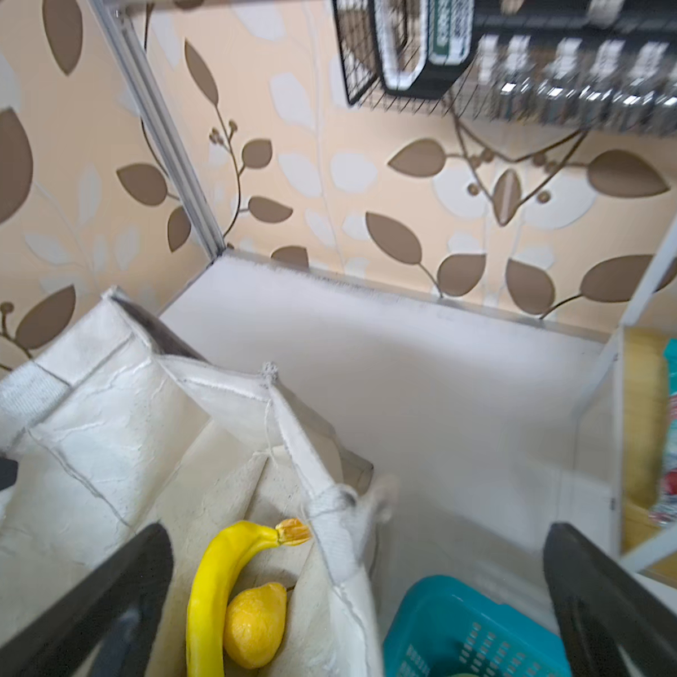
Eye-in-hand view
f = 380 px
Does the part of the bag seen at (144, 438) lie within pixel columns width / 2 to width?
no

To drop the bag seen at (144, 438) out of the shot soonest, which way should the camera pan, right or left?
right

